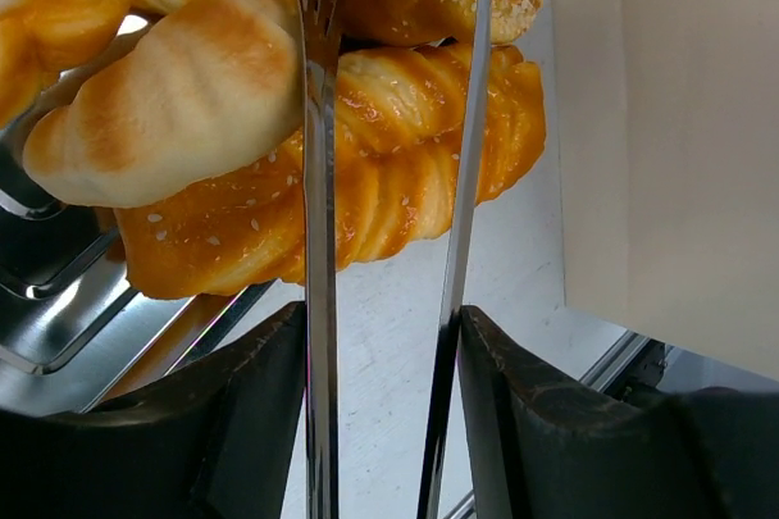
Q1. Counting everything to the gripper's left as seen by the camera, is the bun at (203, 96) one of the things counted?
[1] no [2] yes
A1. [2] yes

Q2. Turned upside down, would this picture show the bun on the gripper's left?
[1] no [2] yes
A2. [1] no

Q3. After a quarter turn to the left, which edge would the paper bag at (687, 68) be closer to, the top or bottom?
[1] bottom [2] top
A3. [2] top

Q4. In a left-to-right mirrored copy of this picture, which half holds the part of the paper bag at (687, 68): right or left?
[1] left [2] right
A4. [1] left

